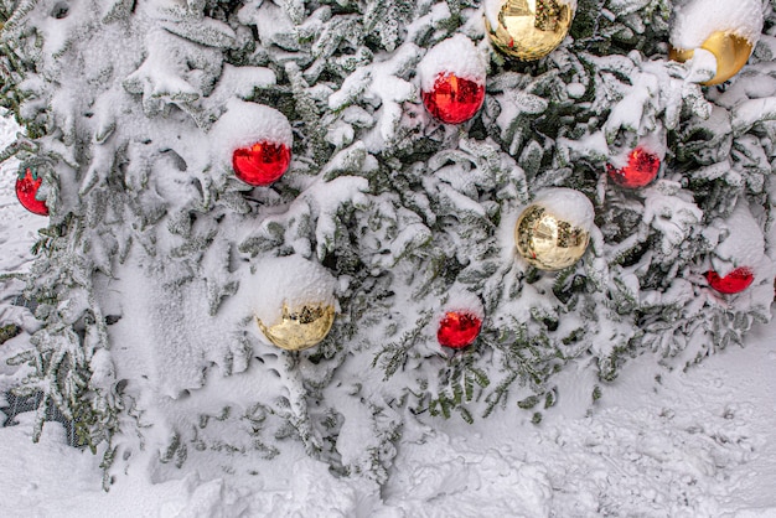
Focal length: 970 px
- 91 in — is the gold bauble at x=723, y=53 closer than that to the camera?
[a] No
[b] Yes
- [b]
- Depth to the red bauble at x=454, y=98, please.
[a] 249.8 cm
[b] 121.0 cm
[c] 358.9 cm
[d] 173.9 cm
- [d]
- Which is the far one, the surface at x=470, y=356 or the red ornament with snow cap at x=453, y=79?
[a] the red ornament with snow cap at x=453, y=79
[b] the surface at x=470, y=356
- [b]
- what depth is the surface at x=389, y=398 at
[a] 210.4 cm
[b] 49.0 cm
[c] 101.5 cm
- [a]
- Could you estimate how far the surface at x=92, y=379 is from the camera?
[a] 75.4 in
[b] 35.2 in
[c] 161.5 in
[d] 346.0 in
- [a]
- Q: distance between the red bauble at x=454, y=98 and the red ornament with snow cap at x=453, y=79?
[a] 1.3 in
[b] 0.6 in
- [a]
